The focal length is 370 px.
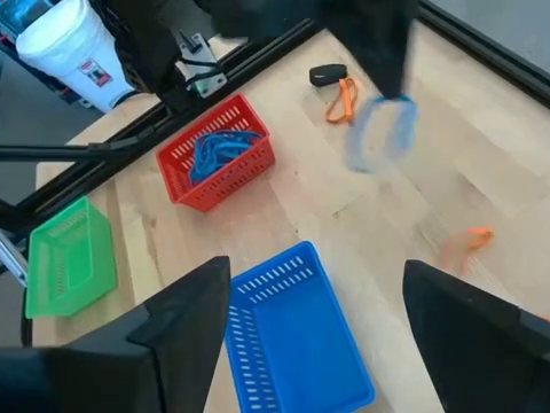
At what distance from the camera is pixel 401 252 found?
378 millimetres

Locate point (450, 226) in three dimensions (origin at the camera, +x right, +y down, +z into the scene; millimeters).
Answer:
(178, 20, 369)

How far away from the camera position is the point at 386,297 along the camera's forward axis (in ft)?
1.192

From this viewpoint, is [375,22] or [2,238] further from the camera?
[2,238]

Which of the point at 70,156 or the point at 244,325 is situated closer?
the point at 244,325

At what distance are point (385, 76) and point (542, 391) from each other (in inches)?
8.19

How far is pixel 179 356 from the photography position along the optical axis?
67 mm

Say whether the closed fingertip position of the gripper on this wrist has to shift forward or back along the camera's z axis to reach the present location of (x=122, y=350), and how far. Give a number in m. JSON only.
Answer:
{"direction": "back", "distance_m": 0.052}

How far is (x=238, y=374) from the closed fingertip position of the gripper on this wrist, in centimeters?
26.1

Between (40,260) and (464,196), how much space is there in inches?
22.71

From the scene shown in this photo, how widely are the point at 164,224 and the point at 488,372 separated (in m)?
0.518

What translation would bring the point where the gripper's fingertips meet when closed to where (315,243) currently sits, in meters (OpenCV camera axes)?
(0.033, 0.023, 0.317)

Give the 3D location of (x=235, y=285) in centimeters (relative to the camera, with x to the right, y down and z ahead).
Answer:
(-4.0, 8.1, 38.3)

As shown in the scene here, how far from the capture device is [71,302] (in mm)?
506

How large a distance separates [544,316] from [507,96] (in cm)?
24.4

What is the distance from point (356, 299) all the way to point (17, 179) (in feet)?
9.279

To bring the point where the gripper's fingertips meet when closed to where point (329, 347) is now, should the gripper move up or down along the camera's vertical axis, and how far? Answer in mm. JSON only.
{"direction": "down", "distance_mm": 118}

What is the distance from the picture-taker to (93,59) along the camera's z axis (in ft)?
6.743

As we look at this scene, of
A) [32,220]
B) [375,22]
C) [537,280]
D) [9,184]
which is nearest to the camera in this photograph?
[375,22]

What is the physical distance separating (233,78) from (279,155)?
0.187m

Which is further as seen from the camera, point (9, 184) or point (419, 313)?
point (9, 184)

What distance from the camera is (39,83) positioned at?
317.3cm

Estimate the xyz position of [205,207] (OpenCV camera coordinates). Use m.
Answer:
(-0.094, 0.001, 0.508)

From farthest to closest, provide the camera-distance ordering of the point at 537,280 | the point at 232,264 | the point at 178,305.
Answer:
the point at 232,264 → the point at 537,280 → the point at 178,305

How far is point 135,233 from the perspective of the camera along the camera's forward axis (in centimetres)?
56.2

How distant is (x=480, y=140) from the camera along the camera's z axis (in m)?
0.398

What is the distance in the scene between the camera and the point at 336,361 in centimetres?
35.2
